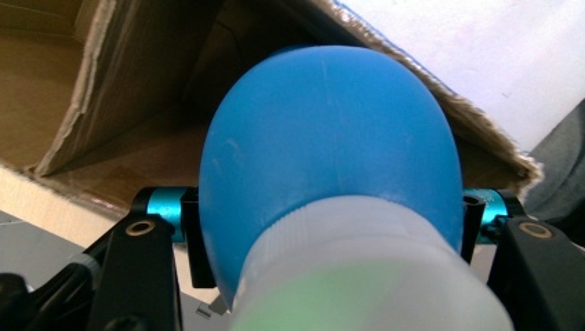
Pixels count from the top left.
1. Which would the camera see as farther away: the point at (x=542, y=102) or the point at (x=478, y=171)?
The point at (x=542, y=102) is deeper.
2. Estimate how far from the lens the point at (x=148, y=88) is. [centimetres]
Looks like 15.1 cm.
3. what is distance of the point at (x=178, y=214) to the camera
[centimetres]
9.5 cm from the camera.
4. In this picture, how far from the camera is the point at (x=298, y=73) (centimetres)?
That's 8.5 cm.
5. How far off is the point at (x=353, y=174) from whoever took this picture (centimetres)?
About 7.8 cm from the camera.
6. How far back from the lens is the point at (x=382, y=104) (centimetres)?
Somewhere near 8.2 cm.
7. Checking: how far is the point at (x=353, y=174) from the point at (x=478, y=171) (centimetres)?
Just about 7.5 cm.
